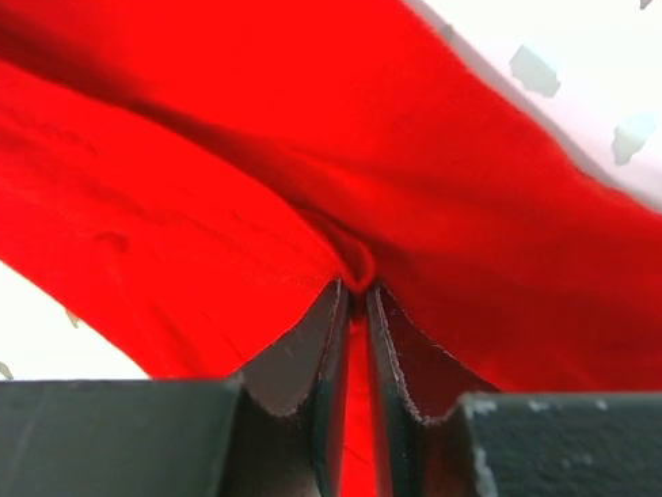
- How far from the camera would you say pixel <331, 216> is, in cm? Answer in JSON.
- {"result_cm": 15.4}
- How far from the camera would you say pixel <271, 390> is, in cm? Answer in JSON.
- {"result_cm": 7.8}
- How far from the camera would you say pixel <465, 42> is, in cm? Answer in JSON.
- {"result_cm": 12.4}
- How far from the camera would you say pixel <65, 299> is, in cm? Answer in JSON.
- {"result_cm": 23.3}
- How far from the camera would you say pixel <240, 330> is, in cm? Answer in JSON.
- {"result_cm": 19.9}
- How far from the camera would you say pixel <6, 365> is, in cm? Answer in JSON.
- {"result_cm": 32.1}
